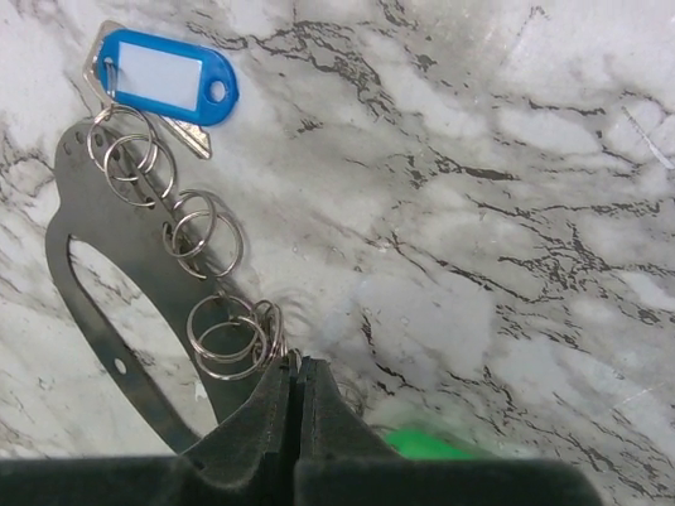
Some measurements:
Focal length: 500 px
Not the length, the width: how wide is the blue-tagged key? Roughly is fine. 1 inch
What's the distance from my viewpoint to the blue-tagged key? Roughly is fine. 6 inches
